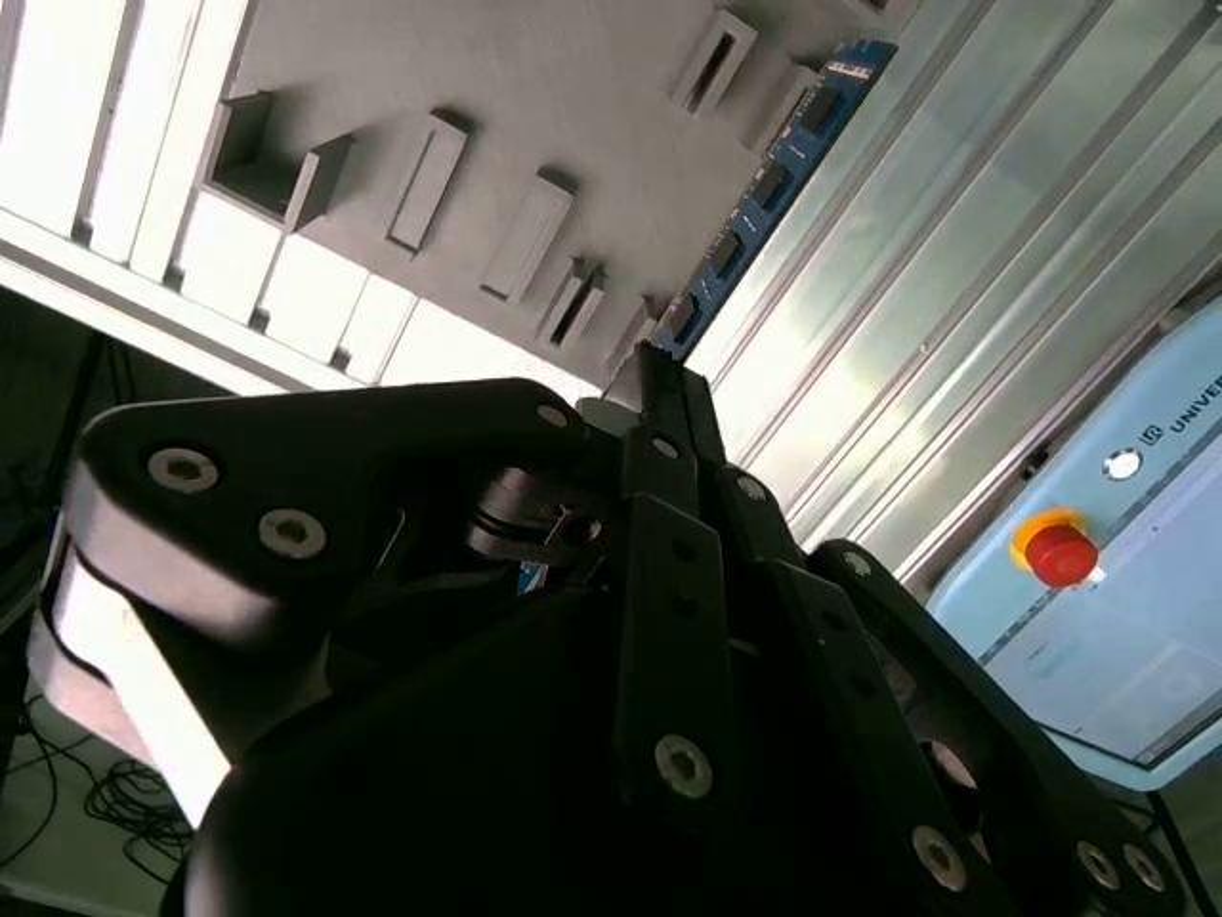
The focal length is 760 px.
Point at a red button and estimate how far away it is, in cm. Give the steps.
Location: (1062, 554)
Opposite edges: (1038, 533), (1084, 579)
Size in pixels = sqrt((1084 - 1038)**2 + (579 - 533)**2) = 65 px
Actual size ~ 2.9 cm
Depth = focal length * actual size / size in pixels = 760 * 2.9 / 65 = 33.9 cm
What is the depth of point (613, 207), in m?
0.318
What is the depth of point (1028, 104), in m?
0.305
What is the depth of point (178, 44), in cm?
29.2
